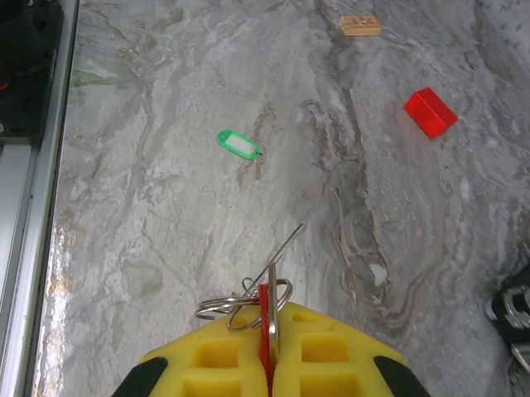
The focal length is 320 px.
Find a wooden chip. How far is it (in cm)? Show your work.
Position in the image: (360, 25)
Edge pixels: (338, 25), (380, 25)
Span in the image = 380 - 338 = 42 px
Physical span ≈ 6.7 cm
Depth = focal length · physical span / span in the image = 320 · 6.7 / 42 = 51.0 cm
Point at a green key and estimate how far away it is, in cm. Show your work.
Position in the image: (238, 145)
Edge pixels: (218, 134), (261, 156)
Span in the image = √((261 - 218)² + (156 - 134)²) = 48 px
Physical span ≈ 5.2 cm
Depth = focal length · physical span / span in the image = 320 · 5.2 / 48 = 34.7 cm
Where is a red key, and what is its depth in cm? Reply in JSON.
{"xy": [265, 322], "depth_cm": 7.6}
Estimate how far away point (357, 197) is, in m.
0.36
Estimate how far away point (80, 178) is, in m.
0.30
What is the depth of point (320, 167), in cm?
36.3
